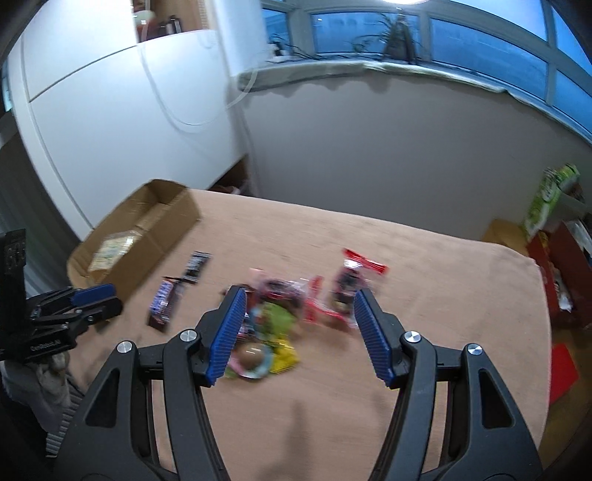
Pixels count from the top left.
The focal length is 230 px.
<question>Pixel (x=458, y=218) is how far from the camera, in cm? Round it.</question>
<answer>66 cm</answer>
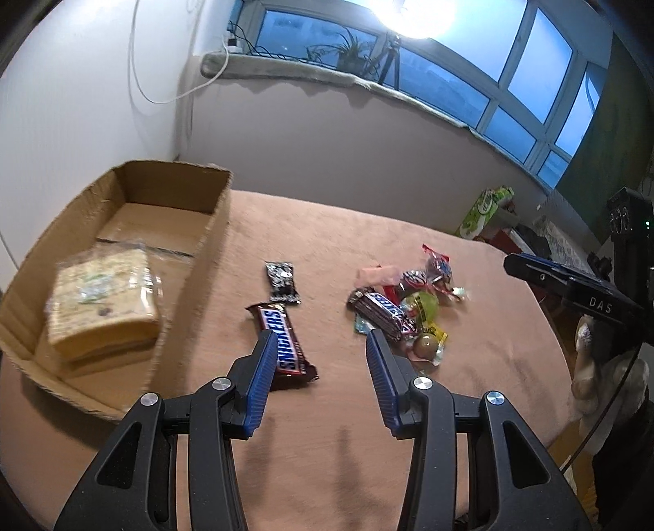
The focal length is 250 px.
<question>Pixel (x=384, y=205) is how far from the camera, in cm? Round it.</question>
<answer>87 cm</answer>
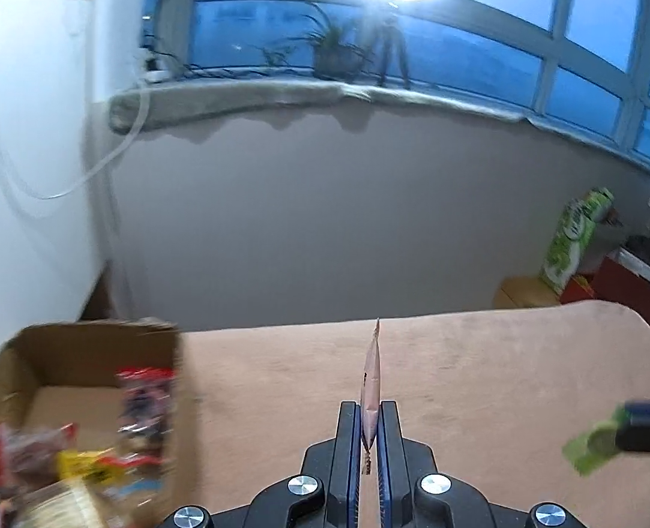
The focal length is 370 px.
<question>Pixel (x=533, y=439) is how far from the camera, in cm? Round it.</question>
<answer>24 cm</answer>
